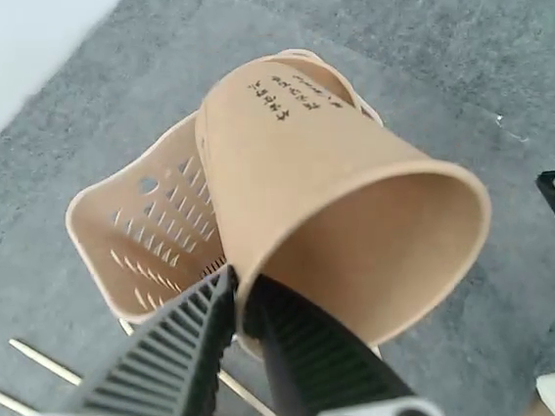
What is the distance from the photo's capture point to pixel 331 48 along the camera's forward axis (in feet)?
1.394

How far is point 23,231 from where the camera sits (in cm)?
39.5

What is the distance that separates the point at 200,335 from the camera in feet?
0.325

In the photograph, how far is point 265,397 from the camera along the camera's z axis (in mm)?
316

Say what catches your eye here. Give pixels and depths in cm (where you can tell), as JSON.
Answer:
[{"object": "brown paper cup", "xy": [335, 202]}, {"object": "beige basket", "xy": [144, 235], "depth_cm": 26.9}]

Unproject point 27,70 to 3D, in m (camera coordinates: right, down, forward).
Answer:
(-0.257, -0.141, 0.451)

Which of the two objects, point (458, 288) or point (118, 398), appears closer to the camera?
point (118, 398)

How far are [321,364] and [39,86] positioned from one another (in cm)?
48.4

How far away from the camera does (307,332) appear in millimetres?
102

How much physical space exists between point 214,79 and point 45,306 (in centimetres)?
25.6

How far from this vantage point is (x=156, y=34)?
47.0cm

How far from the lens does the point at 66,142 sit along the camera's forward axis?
1.405ft

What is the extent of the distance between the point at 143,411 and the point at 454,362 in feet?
0.931

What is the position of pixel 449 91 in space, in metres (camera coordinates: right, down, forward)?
(0.148, -0.100, 0.389)

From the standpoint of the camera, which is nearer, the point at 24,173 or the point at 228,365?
the point at 228,365

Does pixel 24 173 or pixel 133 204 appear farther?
pixel 24 173

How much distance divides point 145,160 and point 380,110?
0.768 ft

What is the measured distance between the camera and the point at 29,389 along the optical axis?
340 millimetres
